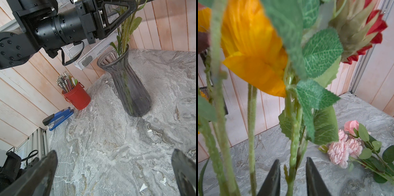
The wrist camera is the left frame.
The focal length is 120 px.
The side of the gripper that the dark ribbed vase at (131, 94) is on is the right.
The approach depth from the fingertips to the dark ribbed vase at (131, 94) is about 24.3cm.
